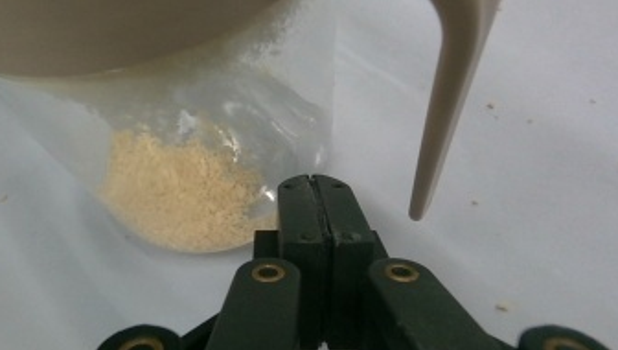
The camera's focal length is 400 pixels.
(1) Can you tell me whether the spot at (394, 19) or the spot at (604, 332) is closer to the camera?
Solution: spot at (604, 332)
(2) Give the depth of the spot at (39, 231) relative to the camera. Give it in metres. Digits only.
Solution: 0.125
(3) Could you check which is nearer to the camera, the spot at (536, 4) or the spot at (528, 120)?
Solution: spot at (528, 120)
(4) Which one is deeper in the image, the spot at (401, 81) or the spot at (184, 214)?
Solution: spot at (401, 81)
